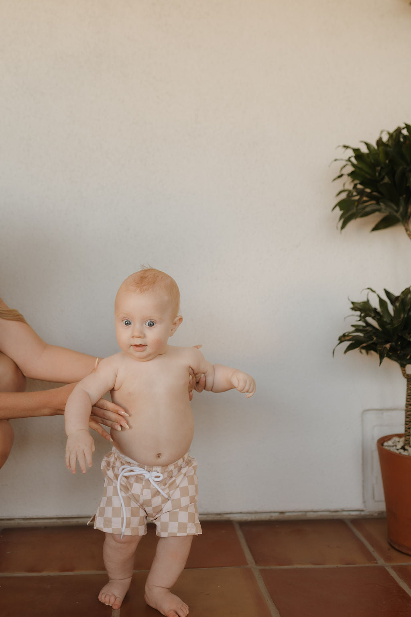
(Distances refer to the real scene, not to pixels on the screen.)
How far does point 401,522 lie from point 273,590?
543 mm

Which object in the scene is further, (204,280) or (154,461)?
(204,280)

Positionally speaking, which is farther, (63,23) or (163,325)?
(63,23)

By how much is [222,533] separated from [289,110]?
168 cm

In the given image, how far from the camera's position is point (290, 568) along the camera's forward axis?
1.70 meters

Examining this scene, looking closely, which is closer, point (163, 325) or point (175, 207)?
point (163, 325)

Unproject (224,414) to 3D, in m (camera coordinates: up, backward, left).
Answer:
(-0.43, -2.07, -0.08)

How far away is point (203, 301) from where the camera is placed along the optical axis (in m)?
2.03

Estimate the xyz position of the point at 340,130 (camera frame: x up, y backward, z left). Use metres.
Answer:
(0.72, -2.04, -0.54)

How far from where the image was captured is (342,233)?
6.79 ft

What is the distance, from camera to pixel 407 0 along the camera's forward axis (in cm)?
204

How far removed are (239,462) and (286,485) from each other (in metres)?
0.22

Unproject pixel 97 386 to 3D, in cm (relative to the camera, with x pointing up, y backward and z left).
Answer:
(-22, -140, 30)

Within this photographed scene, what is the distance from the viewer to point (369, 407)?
6.86 feet

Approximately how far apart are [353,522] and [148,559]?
850mm

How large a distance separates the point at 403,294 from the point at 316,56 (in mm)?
1024

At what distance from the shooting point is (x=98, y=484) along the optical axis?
6.63 ft

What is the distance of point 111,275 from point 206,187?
1.68ft

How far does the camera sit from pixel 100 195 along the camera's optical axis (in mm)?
1981

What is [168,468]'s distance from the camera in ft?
4.76

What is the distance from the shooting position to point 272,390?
2072mm
